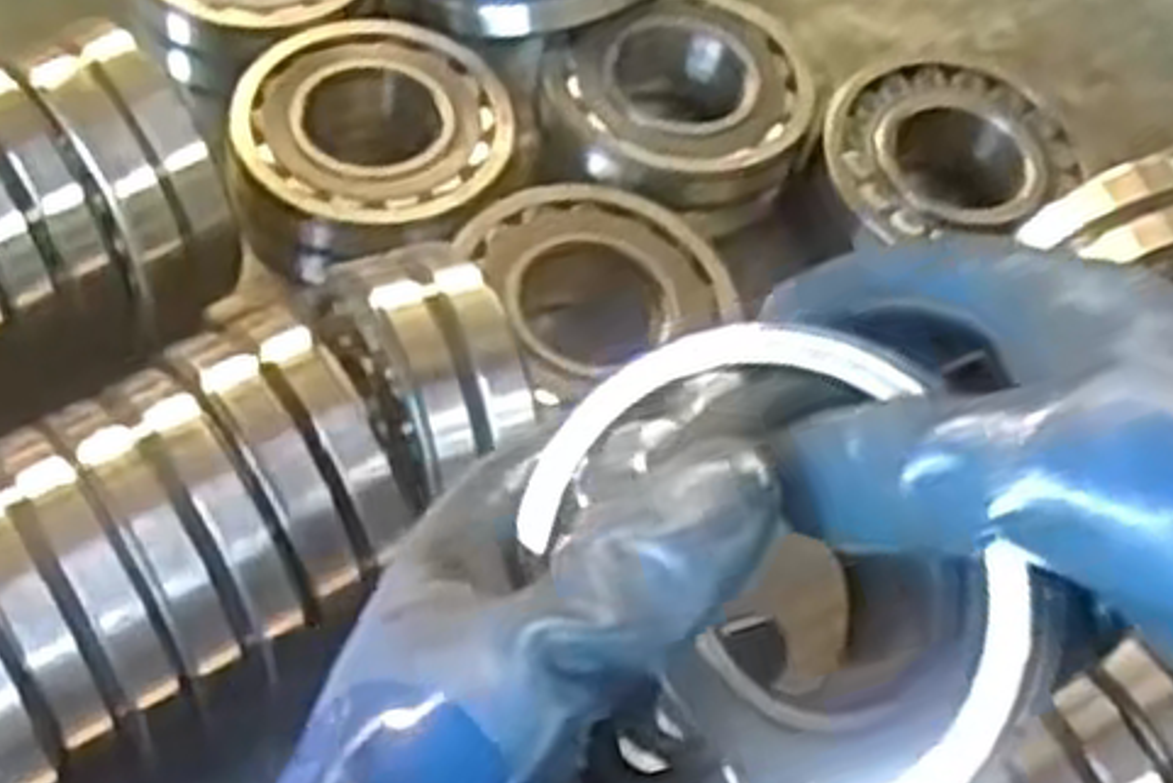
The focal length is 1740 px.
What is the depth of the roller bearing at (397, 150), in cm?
73.5
